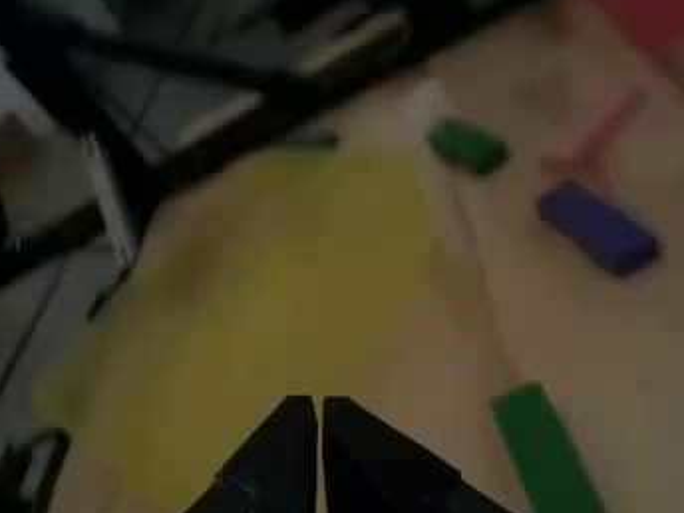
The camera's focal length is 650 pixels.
Compute the displacement from the fingertips to the green block at column 561, row 496 in the end-effector frame.
0.107 metres right, 0.100 metres down and 0.113 metres forward
Compute the displacement from the fingertips to the pink block at column 583, row 146 in the end-effector frame.
0.191 metres right, 0.011 metres up and 0.316 metres forward
State whether the blue block at column 619, row 245 appears left or right of the gripper.
right
Please estimate how far the blue block at column 619, row 245 lies ahead of the gripper tips along its pointing axis.
0.211 metres
